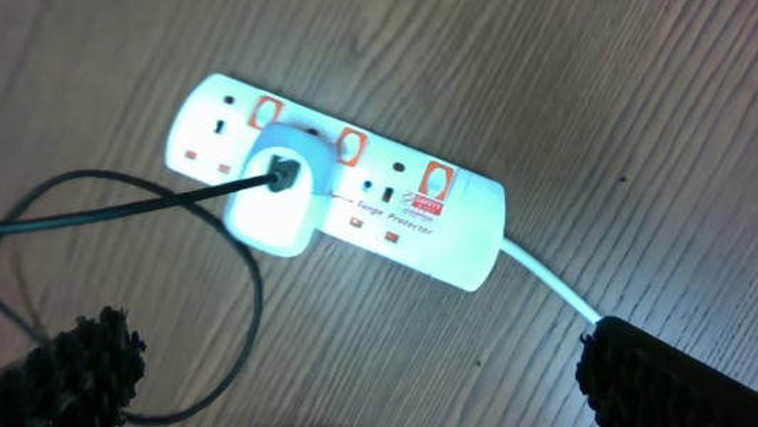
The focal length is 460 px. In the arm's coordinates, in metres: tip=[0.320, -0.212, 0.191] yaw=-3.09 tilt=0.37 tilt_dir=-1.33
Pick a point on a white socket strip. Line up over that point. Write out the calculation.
White socket strip: at (413, 208)
Going straight down, the gripper lands at: (394, 212)
Gap right in the picture ≈ 0.011 m
Gap up in the picture ≈ 0.002 m
Picture right, in the arm's axes = (cos(yaw), sin(yaw)) = (cos(-3.09), sin(-3.09)) = (-0.999, -0.052)
Picture up, in the arm's axes = (-sin(yaw), cos(yaw)) = (0.052, -0.999)
Move = gap right × picture right + gap up × picture up = 0.011 × (-0.999, -0.052) + 0.002 × (0.052, -0.999) = (-0.011, -0.003) m
New position = tip + move = (0.320, -0.212) + (-0.011, -0.003) = (0.309, -0.215) m
Distance to move = √((-0.011)² + (-0.003)²) = 0.011 m
Lined up to begin with (within 0.02 m)? 0.011 < 0.02, so yes
